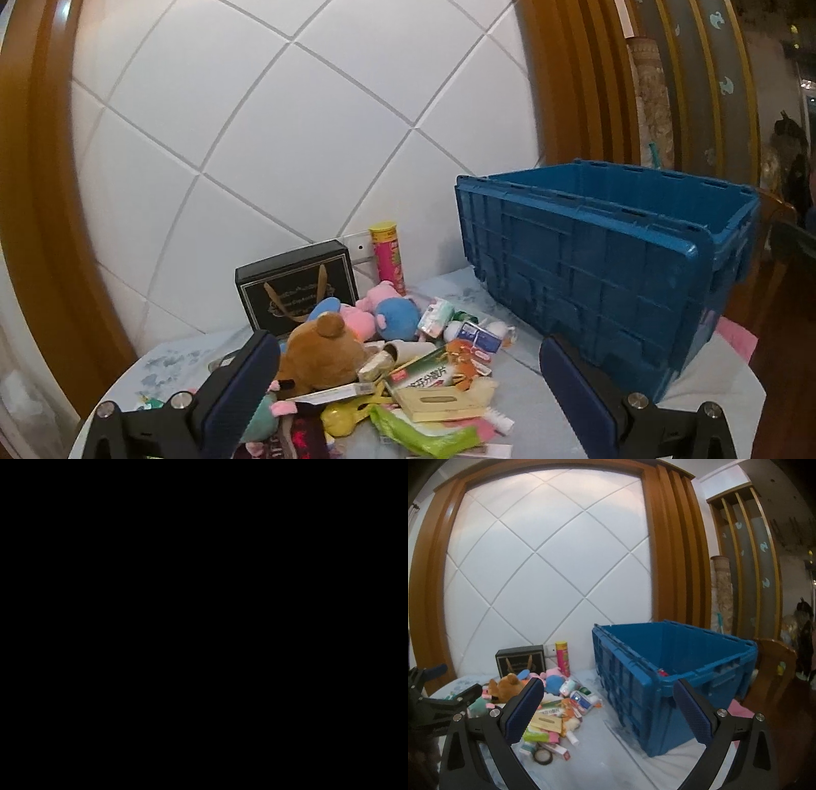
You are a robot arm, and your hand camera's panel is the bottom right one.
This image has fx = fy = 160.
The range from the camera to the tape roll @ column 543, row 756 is 325 millimeters.
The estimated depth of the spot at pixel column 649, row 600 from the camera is 1029 millimeters.
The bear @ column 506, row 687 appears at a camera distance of 444 millimeters.
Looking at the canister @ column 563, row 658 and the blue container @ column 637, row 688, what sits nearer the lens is the blue container.
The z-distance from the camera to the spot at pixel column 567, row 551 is 830 millimeters.
